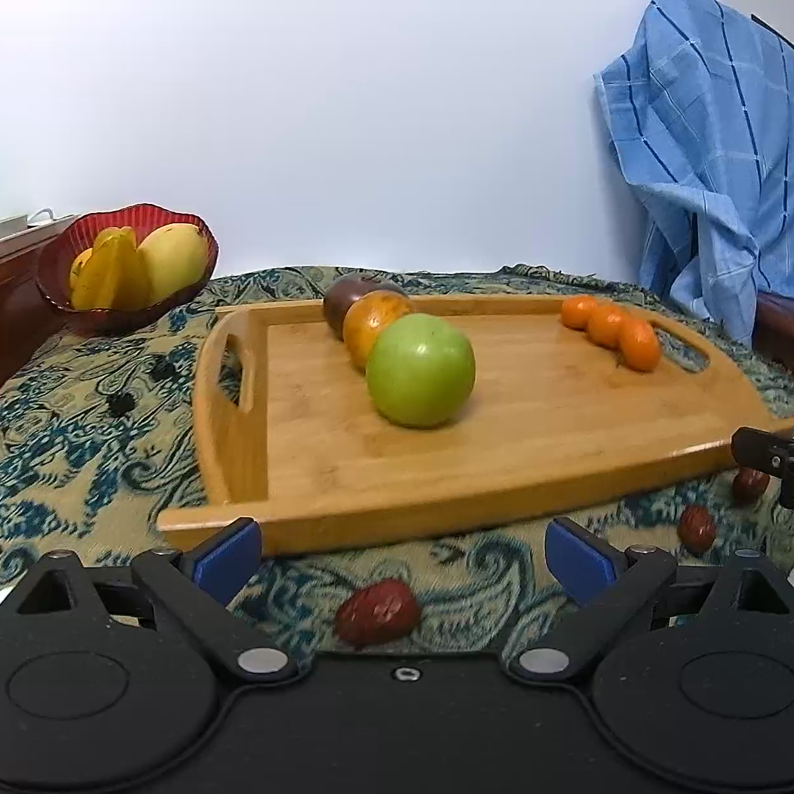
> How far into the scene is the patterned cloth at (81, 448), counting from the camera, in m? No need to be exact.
The patterned cloth at (81, 448) sits about 0.25 metres away.
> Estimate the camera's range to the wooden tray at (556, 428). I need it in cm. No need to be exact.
Around 27 centimetres.
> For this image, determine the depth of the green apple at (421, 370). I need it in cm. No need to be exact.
It's roughly 24 centimetres from the lens.
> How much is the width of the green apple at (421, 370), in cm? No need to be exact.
roughly 6 centimetres
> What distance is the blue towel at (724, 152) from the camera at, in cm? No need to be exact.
The depth is 59 centimetres.
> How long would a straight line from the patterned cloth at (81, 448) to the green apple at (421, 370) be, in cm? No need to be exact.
They're about 21 centimetres apart.
